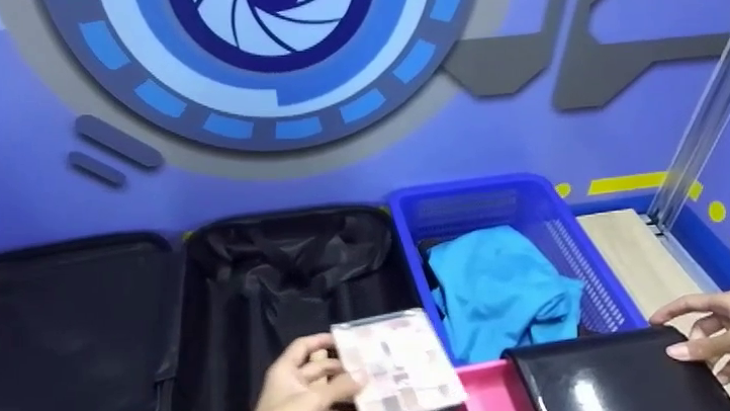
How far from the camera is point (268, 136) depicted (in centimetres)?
77.8

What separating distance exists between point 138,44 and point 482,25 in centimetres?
44.1

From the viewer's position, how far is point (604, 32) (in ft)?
2.519

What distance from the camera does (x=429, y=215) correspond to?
0.899 meters

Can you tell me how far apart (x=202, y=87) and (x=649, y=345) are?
2.009 feet

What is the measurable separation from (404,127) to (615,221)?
17.36 inches

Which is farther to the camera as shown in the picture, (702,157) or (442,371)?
(702,157)

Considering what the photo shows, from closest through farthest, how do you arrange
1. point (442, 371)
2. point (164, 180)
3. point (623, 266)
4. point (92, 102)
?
point (442, 371), point (92, 102), point (164, 180), point (623, 266)

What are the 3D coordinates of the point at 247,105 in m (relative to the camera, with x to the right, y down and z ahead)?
(-0.162, -0.137, 0.742)

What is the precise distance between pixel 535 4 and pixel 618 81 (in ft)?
0.678

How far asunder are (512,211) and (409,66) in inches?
12.53

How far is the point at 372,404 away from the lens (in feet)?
1.573

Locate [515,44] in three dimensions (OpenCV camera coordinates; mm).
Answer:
(207, -221, 760)

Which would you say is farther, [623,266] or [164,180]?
[623,266]

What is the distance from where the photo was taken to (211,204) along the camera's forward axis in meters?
0.832

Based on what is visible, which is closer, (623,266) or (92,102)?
(92,102)

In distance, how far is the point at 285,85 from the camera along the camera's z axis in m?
0.737

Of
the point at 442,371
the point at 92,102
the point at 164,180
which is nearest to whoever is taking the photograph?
the point at 442,371

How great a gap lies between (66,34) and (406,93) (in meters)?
0.436

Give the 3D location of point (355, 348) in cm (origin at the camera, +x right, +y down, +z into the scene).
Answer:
(-0.9, 14.2, 52.2)

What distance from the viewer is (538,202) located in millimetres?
890

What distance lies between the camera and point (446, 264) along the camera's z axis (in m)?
0.756

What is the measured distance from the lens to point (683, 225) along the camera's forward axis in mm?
1003
